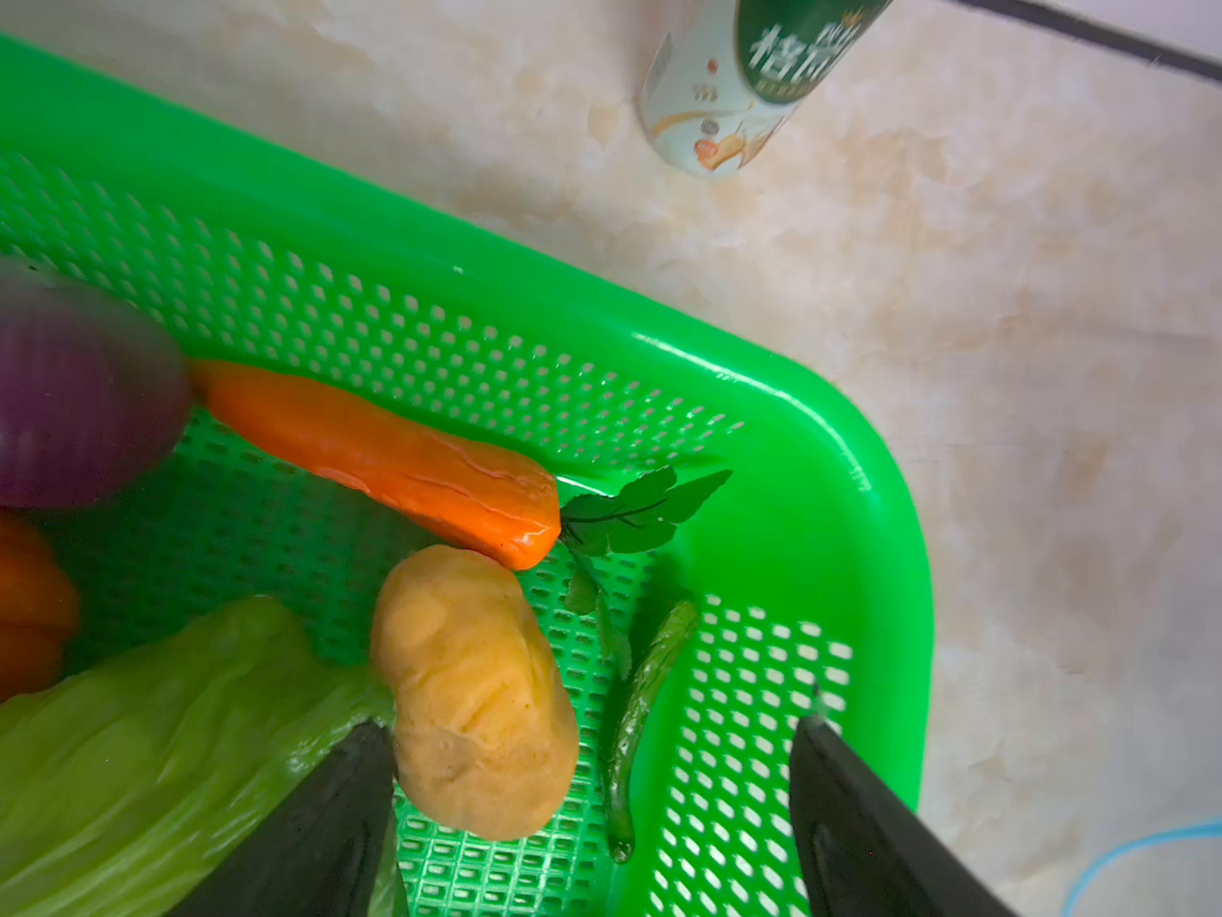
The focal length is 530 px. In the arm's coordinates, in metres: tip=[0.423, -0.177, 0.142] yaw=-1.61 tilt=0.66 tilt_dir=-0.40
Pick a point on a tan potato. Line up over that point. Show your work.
Tan potato: pixel (484, 740)
Where the gripper would land: (520, 669)
Error right in the picture ≈ -0.010 m
Error up in the picture ≈ -0.017 m
Picture right, in the arm's axes = (cos(yaw), sin(yaw)) = (cos(-1.61), sin(-1.61)) = (-0.039, -0.999)
Picture up, in the arm's axes = (-sin(yaw), cos(yaw)) = (0.999, -0.039)
Move = error right × picture right + error up × picture up = -0.010 × (-0.039, -0.999) + (-0.017) × (0.999, -0.039) = (-0.017, 0.011) m
Goal = tip + move = (0.423, -0.177) + (-0.017, 0.011) = (0.406, -0.166) m
Distance to move = √((-0.017)² + 0.011²) = 0.02025 m
Lined up before moving (within 0.02 m)? 0.02025 ≥ 0.02, so no
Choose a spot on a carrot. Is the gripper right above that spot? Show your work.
Carrot: pixel (468, 489)
Where the gripper would land: (520, 669)
Error right in the picture ≈ -0.015 m
Error up in the picture ≈ 0.051 m
Picture right, in the arm's axes = (cos(yaw), sin(yaw)) = (cos(-1.61), sin(-1.61)) = (-0.039, -0.999)
Picture up, in the arm's axes = (-sin(yaw), cos(yaw)) = (0.999, -0.039)
Move = error right × picture right + error up × picture up = -0.015 × (-0.039, -0.999) + 0.051 × (0.999, -0.039) = (0.052, 0.013) m
Goal = tip + move = (0.423, -0.177) + (0.052, 0.013) = (0.475, -0.164) m
Distance to move = √(0.052² + 0.013²) = 0.054 m
Lined up (within 0.02 m)? 0.054 ≥ 0.02, so no
